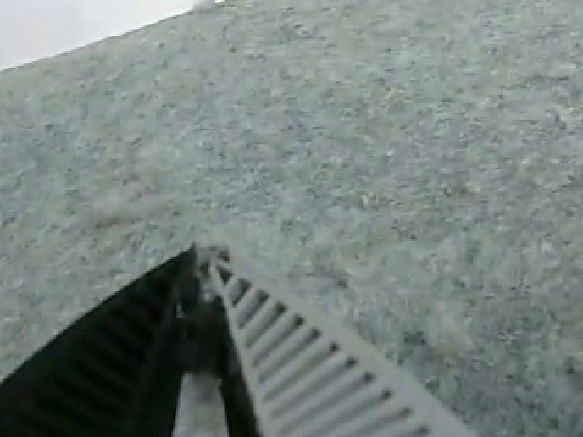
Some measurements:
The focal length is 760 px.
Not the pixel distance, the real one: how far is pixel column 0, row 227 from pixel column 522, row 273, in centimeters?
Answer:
26.4 centimeters.
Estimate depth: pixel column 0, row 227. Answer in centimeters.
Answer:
40.4 centimeters.
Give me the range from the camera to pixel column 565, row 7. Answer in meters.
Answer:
0.426 meters.
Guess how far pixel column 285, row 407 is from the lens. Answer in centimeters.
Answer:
9.7 centimeters.
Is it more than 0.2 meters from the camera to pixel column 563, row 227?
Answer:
Yes.
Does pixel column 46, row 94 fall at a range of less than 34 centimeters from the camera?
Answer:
No.
